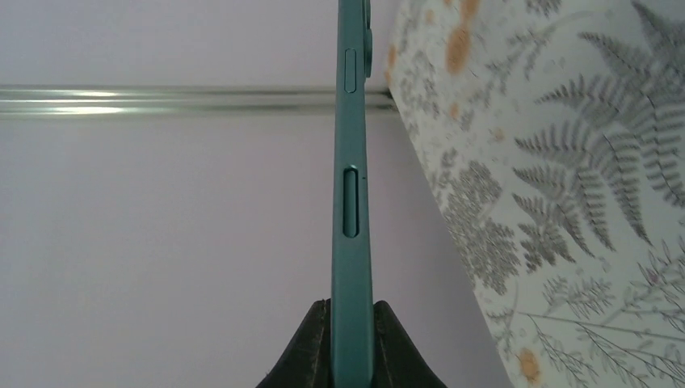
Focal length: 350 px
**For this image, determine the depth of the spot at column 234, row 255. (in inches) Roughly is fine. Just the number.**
14

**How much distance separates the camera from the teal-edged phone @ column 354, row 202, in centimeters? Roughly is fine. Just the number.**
8

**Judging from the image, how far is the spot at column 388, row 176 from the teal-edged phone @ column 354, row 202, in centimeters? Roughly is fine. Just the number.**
36

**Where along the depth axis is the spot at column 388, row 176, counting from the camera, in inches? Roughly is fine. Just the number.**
17

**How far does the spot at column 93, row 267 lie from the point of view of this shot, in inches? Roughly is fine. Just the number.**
12

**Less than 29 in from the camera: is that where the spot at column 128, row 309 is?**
yes

